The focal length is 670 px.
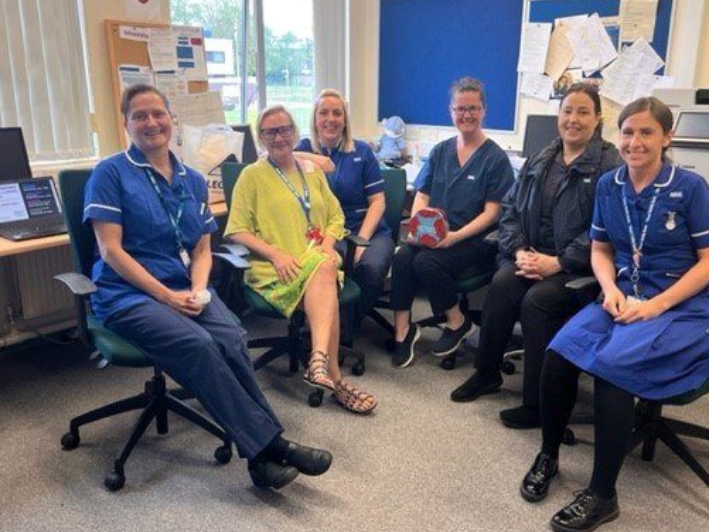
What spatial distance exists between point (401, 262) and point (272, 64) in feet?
6.41

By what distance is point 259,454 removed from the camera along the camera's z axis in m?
2.07

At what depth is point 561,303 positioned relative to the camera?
2.44 metres

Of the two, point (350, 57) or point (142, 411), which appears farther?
point (350, 57)

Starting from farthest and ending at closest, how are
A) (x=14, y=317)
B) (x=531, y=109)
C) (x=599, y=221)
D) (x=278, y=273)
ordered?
1. (x=531, y=109)
2. (x=14, y=317)
3. (x=278, y=273)
4. (x=599, y=221)

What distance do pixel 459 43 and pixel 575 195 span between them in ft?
7.13

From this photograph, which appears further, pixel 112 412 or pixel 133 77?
pixel 133 77

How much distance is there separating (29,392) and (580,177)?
2.39m

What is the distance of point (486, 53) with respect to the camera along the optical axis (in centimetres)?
422

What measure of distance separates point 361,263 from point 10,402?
1529 mm

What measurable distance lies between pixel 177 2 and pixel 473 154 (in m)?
1.94

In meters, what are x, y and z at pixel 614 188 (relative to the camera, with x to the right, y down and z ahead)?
(0.85, -0.25, 2.16)

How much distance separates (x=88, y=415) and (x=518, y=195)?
71.9 inches

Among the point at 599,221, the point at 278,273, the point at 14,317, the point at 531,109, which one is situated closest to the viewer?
the point at 599,221

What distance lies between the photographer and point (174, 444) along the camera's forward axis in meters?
2.42

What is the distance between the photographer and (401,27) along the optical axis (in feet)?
15.0

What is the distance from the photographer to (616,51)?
3.70m

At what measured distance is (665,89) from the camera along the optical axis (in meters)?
3.15

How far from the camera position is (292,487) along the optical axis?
7.04 feet

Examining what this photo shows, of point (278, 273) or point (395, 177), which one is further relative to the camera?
point (395, 177)

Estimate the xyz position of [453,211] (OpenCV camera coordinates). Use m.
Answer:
(0.45, -0.25, 3.04)

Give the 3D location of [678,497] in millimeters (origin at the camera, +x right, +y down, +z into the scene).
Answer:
(1014, 724, 2058)

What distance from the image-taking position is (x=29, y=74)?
10.2 feet
